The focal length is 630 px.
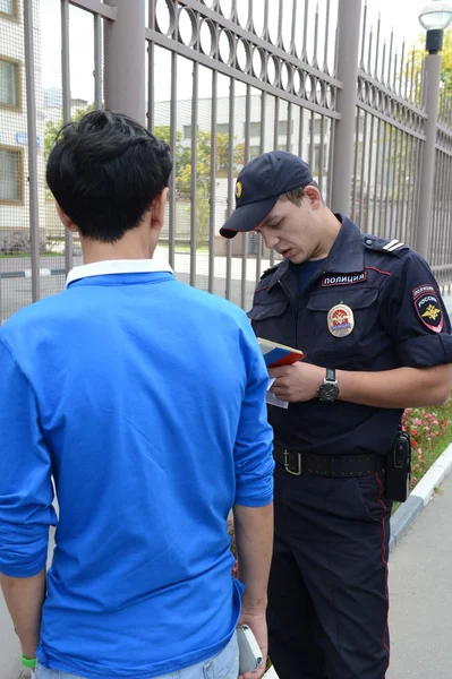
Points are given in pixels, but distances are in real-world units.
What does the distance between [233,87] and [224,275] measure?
35.7 inches

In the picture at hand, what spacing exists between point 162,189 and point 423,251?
18.0ft

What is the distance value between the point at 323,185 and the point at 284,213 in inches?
86.3

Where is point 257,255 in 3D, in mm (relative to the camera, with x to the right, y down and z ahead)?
(173, -461, 3451)

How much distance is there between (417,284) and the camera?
1934mm

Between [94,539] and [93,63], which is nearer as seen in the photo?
[94,539]

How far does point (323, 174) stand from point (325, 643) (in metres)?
2.88

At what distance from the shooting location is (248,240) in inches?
133

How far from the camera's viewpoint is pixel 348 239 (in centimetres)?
209

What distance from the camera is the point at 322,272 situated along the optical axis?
2.03 metres

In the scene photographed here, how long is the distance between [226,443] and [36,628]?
0.51 metres

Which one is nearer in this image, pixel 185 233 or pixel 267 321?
pixel 267 321

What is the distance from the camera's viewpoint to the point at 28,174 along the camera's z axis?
215 centimetres

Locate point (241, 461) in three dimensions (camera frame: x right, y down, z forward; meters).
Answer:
(0.03, 0.26, 1.33)

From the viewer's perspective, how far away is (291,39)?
3.44m

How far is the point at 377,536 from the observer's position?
79.9 inches

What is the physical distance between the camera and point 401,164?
18.0ft

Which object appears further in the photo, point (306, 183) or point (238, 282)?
point (238, 282)

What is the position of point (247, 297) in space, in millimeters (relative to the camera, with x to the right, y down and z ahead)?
(119, -235, 3492)

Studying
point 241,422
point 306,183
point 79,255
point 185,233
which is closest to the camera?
point 241,422

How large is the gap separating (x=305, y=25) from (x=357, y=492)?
109 inches

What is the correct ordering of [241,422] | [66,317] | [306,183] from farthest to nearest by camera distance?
[306,183]
[241,422]
[66,317]

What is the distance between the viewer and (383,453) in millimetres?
2045
